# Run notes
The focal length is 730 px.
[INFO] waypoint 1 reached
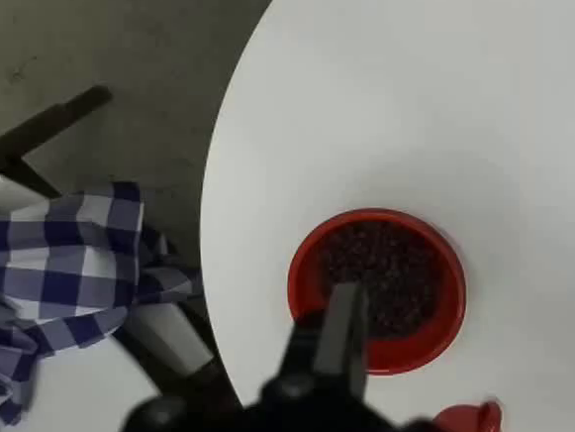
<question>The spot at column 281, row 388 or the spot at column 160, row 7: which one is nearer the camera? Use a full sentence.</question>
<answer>Of the spot at column 281, row 388 and the spot at column 160, row 7, the camera is closer to the spot at column 281, row 388.</answer>
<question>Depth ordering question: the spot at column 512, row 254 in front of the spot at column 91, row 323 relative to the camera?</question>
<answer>yes</answer>
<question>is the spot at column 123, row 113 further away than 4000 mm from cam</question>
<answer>no</answer>
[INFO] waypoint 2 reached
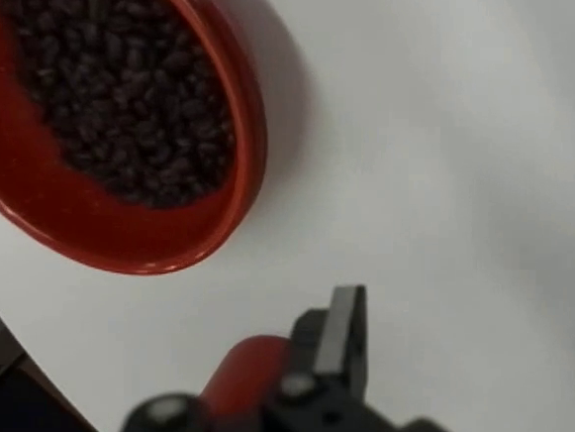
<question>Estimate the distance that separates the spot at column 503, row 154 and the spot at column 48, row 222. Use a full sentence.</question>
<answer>The distance separating the spot at column 503, row 154 and the spot at column 48, row 222 is roughly 230 mm.</answer>
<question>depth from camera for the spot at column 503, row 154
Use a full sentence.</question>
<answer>From the viewpoint of this photo, the spot at column 503, row 154 is 345 mm away.</answer>
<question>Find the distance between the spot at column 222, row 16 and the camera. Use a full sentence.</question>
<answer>The distance from the camera to the spot at column 222, row 16 is 336 mm.</answer>
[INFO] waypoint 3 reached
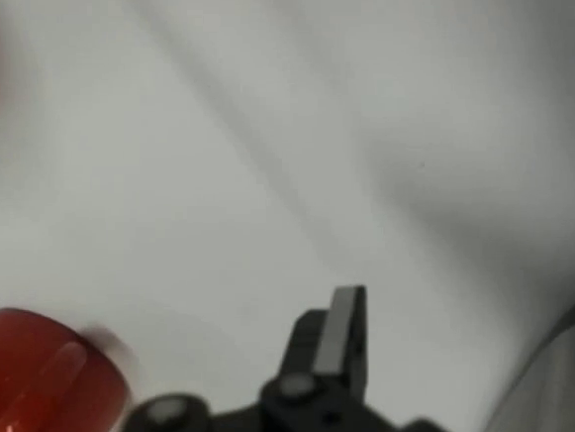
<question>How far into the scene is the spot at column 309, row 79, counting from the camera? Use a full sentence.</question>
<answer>In camera coordinates, the spot at column 309, row 79 has a depth of 215 mm.</answer>
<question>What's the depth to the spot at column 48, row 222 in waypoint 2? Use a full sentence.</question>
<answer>The distance from the camera to the spot at column 48, row 222 in waypoint 2 is 396 mm.</answer>
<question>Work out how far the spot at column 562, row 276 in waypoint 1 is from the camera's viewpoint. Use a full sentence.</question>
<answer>The spot at column 562, row 276 in waypoint 1 is at a depth of 687 mm.</answer>
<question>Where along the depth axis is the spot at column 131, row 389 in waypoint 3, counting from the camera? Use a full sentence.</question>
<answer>Along the camera's viewing axis, the spot at column 131, row 389 in waypoint 3 is 400 mm out.</answer>
